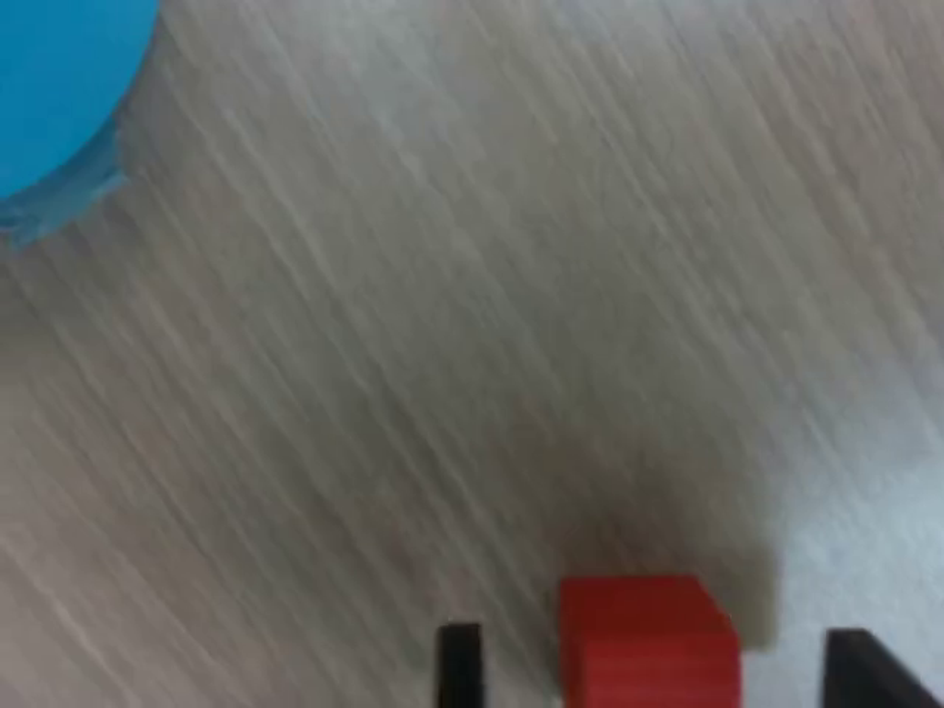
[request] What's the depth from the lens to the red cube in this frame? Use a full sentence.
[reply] Relative to the camera, the red cube sits at a depth of 0.142 meters.
